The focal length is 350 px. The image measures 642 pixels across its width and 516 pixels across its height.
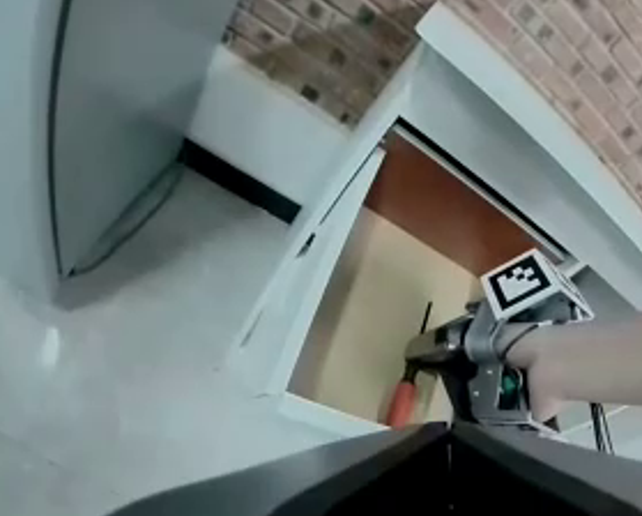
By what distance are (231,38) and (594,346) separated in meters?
0.990

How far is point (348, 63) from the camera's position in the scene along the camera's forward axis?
0.802 meters

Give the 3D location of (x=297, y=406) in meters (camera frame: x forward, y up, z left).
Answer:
(0.230, -0.098, 0.019)

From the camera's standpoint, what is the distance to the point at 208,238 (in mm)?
958

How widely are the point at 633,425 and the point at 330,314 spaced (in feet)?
3.664

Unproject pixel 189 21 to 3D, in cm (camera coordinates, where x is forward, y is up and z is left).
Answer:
(60.8, 42.9, 27.1)

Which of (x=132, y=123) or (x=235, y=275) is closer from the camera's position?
(x=132, y=123)

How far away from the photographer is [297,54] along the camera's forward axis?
2.693 ft

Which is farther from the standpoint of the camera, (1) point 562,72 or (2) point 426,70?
(1) point 562,72

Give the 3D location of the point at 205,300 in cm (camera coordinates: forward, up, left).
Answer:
(86.4, -9.9, 27.5)

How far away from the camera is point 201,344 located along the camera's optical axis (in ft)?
2.635

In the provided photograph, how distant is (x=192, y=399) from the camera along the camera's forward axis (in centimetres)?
73.2

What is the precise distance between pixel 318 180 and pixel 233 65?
1.225 feet

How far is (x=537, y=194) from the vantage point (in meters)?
0.327

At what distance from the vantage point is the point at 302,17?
757mm

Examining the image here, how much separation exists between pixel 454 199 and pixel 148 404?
27.38 inches

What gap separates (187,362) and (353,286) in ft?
1.717

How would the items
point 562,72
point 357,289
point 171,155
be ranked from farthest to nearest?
point 171,155 > point 562,72 > point 357,289

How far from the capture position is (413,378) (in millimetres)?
372

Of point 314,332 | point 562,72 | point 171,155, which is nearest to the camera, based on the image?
point 314,332

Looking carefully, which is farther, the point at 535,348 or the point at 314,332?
the point at 314,332

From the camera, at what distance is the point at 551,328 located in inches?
9.48

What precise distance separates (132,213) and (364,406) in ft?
2.602
